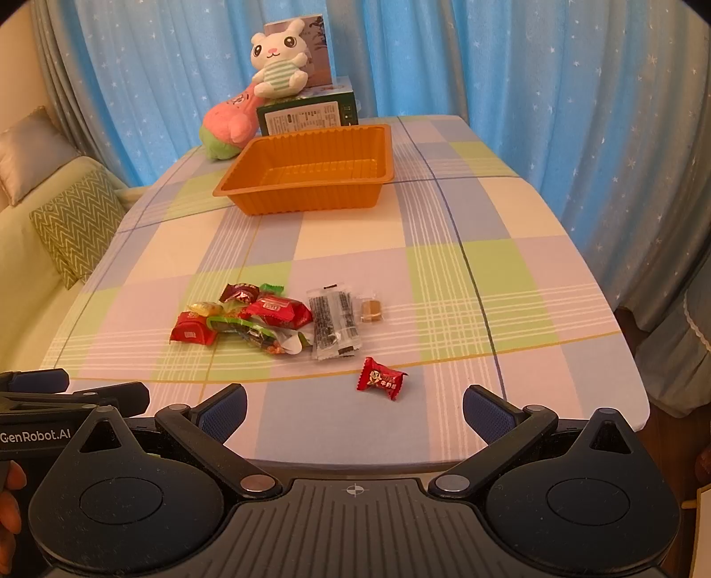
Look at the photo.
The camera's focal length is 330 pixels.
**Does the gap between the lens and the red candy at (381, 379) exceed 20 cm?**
yes

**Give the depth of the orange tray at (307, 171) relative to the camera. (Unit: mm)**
approximately 583 mm

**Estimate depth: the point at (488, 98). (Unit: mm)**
approximately 763 mm

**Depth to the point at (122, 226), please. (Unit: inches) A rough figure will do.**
approximately 23 in

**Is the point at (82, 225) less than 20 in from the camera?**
no

